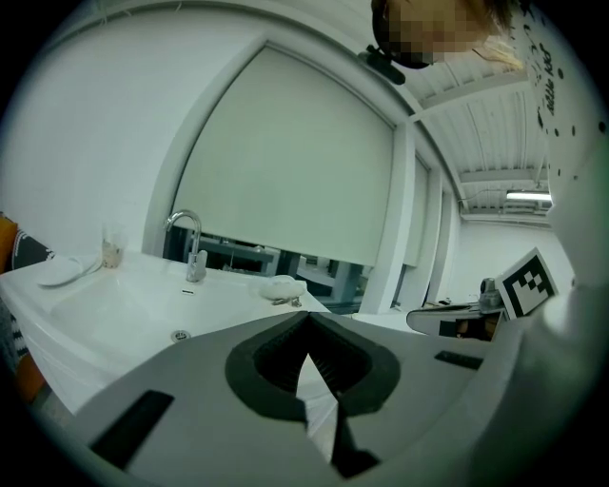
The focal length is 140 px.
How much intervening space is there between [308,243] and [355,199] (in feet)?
1.71

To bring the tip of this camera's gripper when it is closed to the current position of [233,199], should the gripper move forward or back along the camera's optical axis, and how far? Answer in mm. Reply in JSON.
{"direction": "forward", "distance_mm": 585}

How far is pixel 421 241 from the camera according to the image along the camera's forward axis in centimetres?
172.6

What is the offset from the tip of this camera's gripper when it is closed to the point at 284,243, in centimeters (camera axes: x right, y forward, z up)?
(-13.5, 74.2, 4.0)

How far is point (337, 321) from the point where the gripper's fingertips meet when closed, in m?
0.03

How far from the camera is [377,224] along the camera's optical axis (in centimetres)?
120.8

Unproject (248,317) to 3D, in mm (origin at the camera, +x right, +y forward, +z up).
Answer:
(-189, 422, -250)

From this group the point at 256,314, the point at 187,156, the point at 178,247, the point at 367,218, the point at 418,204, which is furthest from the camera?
the point at 418,204

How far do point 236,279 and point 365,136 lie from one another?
1.46 metres

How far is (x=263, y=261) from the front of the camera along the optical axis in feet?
4.49

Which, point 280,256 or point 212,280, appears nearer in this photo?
point 212,280

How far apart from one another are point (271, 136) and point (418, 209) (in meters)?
1.94

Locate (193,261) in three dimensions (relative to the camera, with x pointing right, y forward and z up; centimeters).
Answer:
(-40.0, 43.0, -6.9)

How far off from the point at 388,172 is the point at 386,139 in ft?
1.26

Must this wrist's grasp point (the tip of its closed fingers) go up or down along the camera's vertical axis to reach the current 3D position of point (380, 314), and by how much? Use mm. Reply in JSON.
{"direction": "down", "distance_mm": 595}

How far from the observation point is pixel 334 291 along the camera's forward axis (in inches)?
66.16

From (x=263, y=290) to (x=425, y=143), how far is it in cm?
239.6

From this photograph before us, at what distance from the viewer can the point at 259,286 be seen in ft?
1.89

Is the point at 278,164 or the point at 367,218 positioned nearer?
the point at 278,164

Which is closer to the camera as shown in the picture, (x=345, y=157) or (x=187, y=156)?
(x=187, y=156)

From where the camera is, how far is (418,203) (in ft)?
5.26

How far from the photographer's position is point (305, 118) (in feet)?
2.63

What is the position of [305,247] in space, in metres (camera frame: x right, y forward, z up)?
(-0.001, 0.918, -0.039)

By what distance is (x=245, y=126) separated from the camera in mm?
654

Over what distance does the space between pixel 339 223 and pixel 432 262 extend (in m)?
1.65

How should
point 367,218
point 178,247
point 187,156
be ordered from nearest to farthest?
point 187,156, point 178,247, point 367,218

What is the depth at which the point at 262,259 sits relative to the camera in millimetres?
1361
